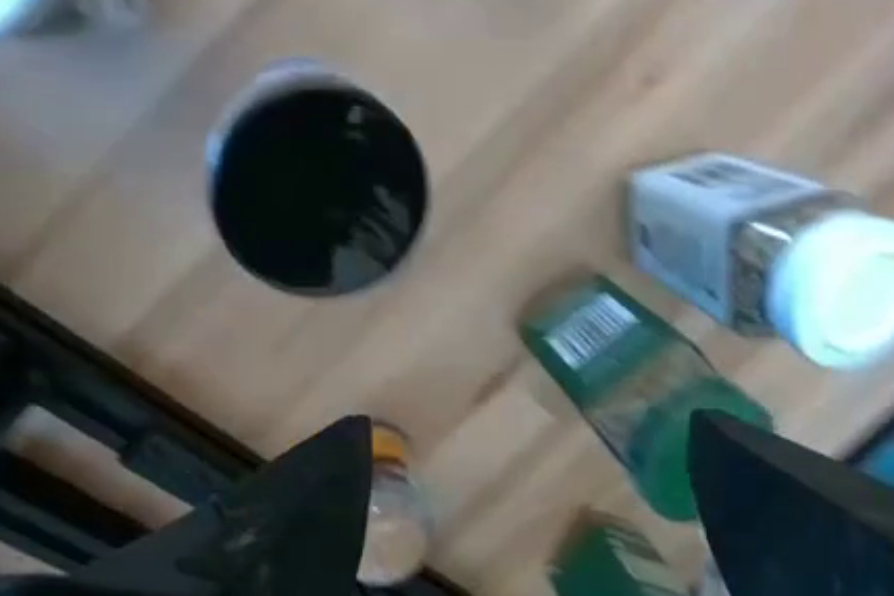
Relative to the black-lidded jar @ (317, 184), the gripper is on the right.
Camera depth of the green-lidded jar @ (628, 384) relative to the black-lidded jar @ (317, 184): farther.
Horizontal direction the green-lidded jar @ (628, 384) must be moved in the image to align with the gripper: left.
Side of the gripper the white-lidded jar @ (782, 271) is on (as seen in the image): right
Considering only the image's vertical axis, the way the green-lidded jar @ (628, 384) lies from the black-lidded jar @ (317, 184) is down.
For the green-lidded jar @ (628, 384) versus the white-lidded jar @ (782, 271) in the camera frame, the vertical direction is down.
